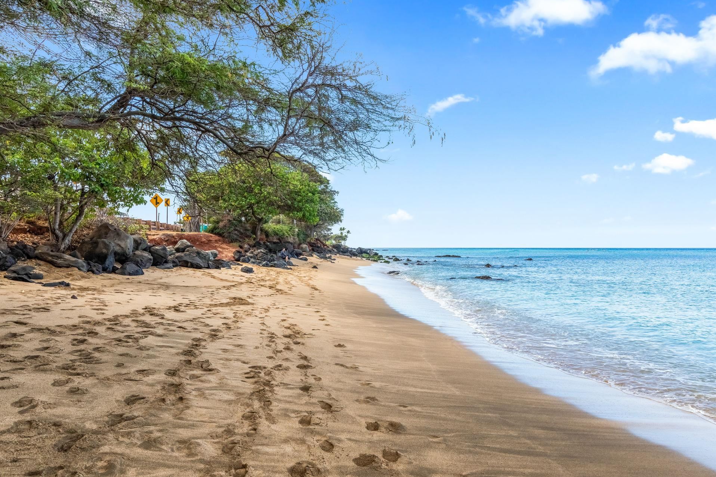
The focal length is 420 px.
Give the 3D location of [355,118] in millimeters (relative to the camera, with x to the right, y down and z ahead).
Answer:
(-41, -1989, 6916)

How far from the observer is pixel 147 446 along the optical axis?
2752mm

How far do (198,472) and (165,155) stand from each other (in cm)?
683

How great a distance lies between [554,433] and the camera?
12.0 ft

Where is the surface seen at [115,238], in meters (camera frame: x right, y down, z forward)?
(-8.66, 0.00, 14.94)

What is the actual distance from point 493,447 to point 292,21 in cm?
574

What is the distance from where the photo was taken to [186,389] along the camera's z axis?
3817 mm

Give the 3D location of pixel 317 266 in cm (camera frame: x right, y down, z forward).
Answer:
(-250, 174, 2605)

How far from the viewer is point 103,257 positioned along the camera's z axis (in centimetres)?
1362

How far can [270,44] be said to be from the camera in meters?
6.18

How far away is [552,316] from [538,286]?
10.9 metres

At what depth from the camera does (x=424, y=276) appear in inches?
1132

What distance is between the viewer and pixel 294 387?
13.7 ft

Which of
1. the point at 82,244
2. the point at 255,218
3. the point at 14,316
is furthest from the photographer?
the point at 255,218

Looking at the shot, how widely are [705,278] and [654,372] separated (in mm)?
32675

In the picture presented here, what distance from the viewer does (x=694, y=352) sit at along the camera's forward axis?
774 cm

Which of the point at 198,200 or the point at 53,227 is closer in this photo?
the point at 198,200

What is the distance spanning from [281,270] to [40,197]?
10012 millimetres

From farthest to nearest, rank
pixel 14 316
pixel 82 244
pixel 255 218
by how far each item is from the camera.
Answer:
pixel 255 218
pixel 82 244
pixel 14 316

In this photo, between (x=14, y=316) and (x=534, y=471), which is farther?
(x=14, y=316)

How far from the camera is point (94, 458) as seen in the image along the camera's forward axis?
8.36 ft

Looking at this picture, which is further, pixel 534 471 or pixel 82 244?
pixel 82 244

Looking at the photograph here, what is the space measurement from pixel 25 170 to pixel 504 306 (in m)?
14.9
